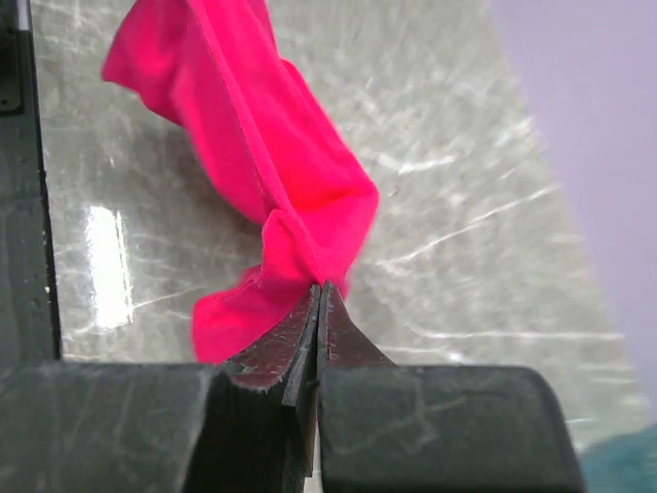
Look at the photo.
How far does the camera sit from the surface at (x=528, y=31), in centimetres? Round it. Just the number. 65
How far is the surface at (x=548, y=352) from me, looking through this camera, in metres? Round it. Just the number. 0.55
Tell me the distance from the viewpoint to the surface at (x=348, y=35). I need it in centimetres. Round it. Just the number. 62
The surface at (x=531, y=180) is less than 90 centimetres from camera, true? yes
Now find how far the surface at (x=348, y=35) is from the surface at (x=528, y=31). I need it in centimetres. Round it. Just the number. 30
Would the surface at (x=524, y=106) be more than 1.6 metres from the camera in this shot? no
